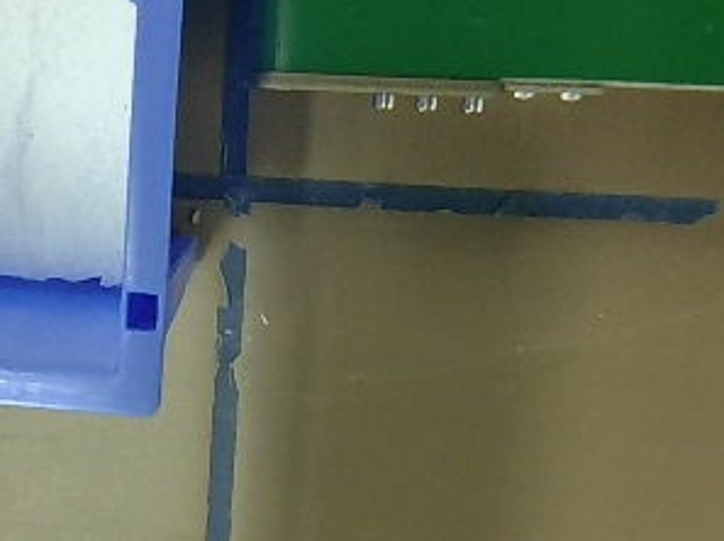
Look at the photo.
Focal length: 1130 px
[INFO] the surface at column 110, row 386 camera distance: 11.9 in
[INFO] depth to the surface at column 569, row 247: 17.6 in
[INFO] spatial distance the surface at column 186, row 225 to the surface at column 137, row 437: 3.5 in
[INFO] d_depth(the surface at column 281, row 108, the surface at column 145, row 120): 5.3 in
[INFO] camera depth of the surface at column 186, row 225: 17.1 in
